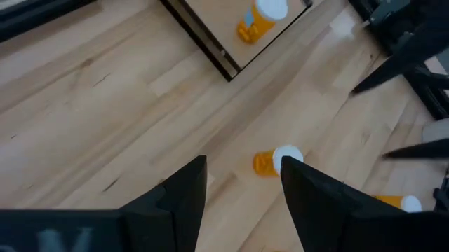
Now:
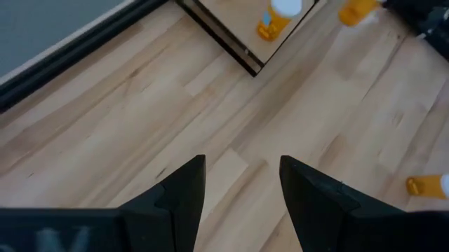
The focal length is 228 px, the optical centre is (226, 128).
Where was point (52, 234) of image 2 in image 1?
on the gripper
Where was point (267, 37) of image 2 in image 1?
[247, 39]
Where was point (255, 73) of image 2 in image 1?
[230, 78]
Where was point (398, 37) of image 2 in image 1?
[371, 56]
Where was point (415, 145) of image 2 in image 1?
[379, 164]
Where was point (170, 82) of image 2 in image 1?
[132, 78]
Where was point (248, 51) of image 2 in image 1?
[224, 52]
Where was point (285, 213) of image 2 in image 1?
[251, 232]
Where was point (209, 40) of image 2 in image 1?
[182, 35]
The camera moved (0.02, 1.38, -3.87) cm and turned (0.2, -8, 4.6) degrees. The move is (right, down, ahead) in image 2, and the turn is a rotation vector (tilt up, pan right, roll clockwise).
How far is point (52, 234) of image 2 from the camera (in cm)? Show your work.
Same point in image 1: it moves with the camera, so can't triangulate
Estimated depth ≈ 3.4 cm
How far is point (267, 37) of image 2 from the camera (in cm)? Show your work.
Same point in image 1: (247, 39)
Lens distortion: small
Corrected for the turn = (247, 39) rotated by (-0.2, 8, -4.6) degrees = (272, 35)
Shift in x = 272 − 267 = 5 px, too small to triangulate
Estimated depth ≈ 36.4 cm
